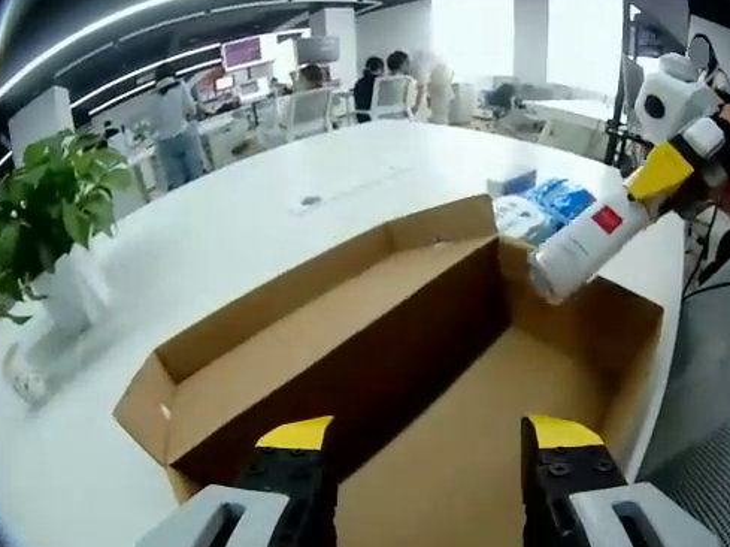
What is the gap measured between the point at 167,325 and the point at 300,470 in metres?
0.364

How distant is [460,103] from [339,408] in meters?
5.131

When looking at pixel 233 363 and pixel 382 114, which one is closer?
pixel 233 363

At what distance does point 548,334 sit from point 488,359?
5.9 centimetres

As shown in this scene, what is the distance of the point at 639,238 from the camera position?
0.365m

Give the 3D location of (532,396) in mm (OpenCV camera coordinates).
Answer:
(129, 98, 212)

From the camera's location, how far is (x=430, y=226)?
0.319 m

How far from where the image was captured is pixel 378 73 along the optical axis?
9.946ft

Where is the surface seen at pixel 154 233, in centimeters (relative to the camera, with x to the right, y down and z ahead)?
(-49.1, -9.3, 60.9)

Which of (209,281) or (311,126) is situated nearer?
(209,281)

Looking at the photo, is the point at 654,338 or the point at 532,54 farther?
the point at 532,54

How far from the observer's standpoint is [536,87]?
364.6cm

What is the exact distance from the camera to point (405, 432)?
211 mm

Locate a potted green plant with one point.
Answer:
(42,224)

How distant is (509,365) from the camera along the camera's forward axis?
24.1 cm

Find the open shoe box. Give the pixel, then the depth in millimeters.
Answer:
(423, 387), 239 millimeters

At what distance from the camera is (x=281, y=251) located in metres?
0.445

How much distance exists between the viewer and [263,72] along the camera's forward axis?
3015 millimetres

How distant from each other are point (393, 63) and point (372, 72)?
1.008 ft

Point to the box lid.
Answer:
[253,322]
